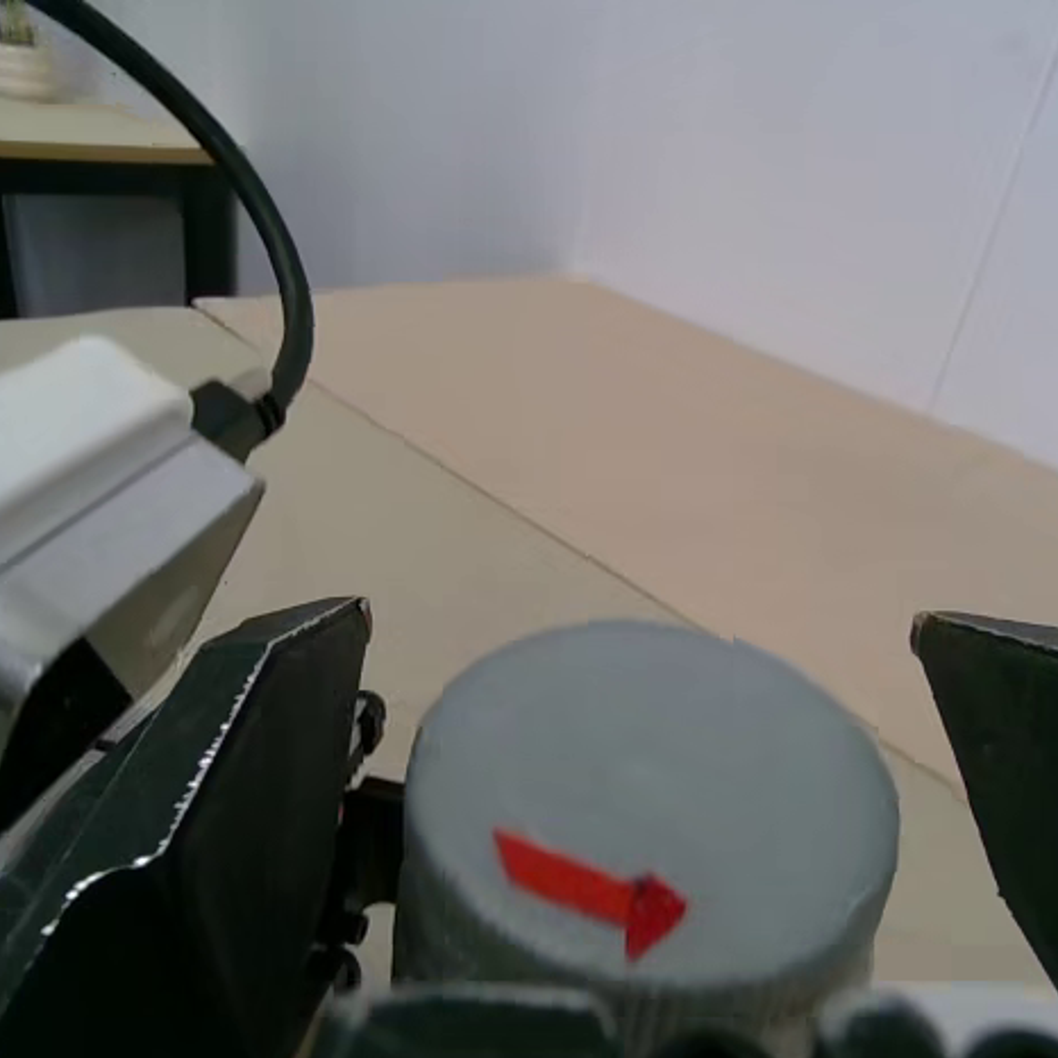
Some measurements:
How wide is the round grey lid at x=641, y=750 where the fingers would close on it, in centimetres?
It's about 4.5 centimetres across.
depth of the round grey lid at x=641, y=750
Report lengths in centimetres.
Looks like 8.8 centimetres.
